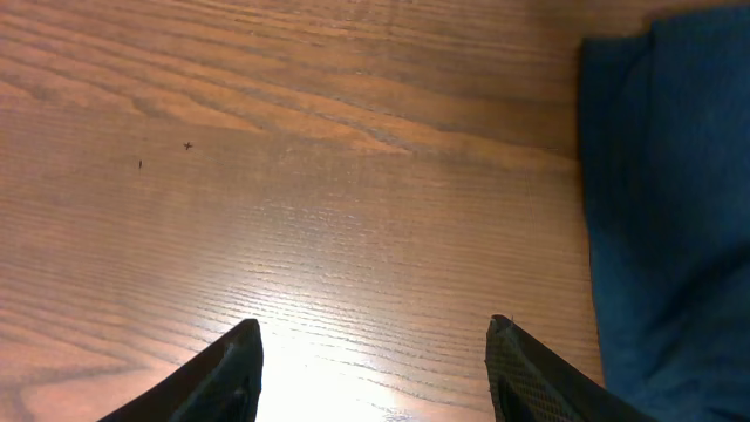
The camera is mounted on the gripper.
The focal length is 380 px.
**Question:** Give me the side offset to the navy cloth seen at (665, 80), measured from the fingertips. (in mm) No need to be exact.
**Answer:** right 190

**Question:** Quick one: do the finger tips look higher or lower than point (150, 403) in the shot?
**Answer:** higher

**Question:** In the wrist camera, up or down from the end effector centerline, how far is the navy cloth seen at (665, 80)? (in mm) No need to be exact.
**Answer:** up 46

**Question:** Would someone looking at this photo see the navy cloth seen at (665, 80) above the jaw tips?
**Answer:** yes

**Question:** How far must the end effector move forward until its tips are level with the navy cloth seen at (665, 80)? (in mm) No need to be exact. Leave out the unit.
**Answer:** 188

